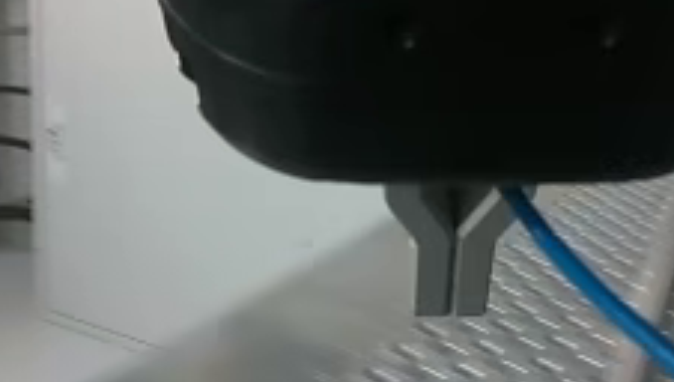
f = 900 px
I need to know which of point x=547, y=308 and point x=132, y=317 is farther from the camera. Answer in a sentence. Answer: It would be point x=132, y=317.
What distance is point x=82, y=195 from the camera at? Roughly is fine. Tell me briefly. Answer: Approximately 1.6 metres.
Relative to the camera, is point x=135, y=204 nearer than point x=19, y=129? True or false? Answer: true
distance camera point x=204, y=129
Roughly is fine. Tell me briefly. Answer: 1.5 metres, roughly.
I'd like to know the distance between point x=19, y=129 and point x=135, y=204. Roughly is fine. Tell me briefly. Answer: Looks like 0.5 metres.
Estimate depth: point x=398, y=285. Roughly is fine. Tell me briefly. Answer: 0.3 metres.
